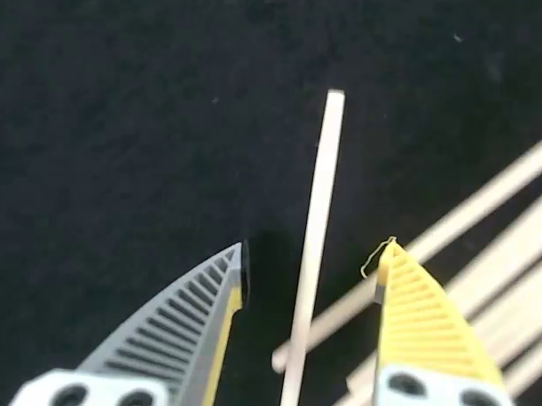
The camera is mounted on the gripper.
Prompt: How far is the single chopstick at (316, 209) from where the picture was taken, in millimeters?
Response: Approx. 131 millimeters.

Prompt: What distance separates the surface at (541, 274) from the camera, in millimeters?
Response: Approx. 140 millimeters.

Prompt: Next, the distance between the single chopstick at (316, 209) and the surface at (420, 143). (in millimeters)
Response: Approx. 39 millimeters.

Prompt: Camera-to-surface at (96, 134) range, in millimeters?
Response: Approx. 123 millimeters.

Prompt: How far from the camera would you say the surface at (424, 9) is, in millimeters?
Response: Approx. 119 millimeters.

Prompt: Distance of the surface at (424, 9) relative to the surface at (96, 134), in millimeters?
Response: Approx. 105 millimeters.

